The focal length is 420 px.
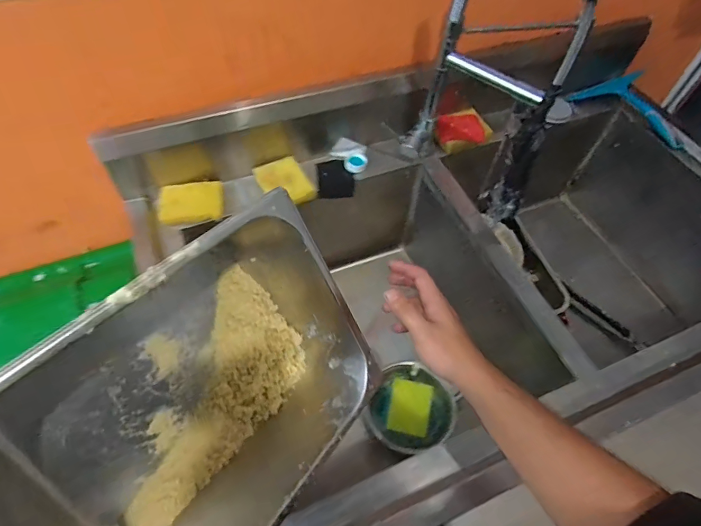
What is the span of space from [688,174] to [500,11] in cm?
56.9

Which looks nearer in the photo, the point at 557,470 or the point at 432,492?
the point at 557,470

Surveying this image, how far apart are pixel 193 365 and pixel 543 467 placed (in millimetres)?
383

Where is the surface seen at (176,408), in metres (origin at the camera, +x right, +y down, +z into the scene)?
(-0.197, 0.165, 0.472)

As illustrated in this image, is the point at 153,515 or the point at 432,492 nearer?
the point at 153,515

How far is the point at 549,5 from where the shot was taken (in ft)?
2.54

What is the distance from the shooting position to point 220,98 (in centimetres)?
86.5

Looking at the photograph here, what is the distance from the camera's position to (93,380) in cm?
41.9

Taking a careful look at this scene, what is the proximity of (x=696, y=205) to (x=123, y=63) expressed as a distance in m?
1.27

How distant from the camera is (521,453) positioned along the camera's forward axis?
0.40 meters

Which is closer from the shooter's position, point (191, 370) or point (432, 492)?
point (191, 370)

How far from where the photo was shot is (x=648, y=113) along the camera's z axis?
3.140 feet

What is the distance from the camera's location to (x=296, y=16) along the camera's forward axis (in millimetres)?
811

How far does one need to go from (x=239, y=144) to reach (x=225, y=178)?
0.332ft

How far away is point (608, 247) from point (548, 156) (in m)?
0.33

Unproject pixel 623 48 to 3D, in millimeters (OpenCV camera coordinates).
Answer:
(678, -532, 1034)

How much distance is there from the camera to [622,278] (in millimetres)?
1128

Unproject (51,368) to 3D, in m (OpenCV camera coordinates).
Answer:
(-0.281, 0.099, 0.392)

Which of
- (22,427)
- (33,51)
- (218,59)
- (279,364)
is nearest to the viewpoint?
(22,427)

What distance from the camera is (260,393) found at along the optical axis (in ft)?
1.69

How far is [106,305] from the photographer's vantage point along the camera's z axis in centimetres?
29.6

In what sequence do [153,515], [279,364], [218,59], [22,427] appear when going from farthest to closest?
[218,59] → [279,364] → [153,515] → [22,427]

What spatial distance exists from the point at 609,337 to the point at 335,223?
0.75 m
